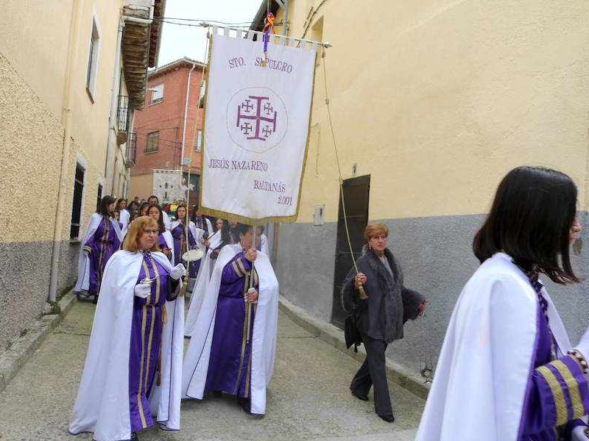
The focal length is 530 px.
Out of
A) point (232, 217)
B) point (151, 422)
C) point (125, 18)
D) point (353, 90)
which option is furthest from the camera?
point (125, 18)

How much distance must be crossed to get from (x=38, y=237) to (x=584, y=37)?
5.89 meters

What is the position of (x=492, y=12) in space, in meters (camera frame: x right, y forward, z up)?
(1.89, 5.13, 1.99)

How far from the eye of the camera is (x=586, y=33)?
4.16m

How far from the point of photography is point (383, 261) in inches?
198

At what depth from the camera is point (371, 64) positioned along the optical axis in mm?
7641

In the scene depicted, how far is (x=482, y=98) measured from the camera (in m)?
5.19

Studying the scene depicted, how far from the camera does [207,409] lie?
4.77 metres

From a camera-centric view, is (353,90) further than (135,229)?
Yes

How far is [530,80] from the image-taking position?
463 cm

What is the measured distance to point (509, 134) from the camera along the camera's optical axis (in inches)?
190

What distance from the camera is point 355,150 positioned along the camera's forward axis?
7819 millimetres

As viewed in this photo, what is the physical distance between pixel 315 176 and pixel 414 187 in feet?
11.1

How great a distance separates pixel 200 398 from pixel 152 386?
720 mm

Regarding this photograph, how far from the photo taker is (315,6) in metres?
10.3

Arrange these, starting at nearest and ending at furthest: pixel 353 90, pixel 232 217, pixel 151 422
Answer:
pixel 151 422 → pixel 232 217 → pixel 353 90

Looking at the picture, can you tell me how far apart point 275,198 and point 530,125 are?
2307 mm

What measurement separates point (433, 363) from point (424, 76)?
127 inches

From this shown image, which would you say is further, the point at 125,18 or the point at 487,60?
the point at 125,18

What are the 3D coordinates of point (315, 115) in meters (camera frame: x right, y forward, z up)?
(0.39, 9.86, 1.96)

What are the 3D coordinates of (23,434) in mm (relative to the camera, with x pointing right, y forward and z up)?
(-1963, 3799, -1553)

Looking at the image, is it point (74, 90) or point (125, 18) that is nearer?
point (74, 90)

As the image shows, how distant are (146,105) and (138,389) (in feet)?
101
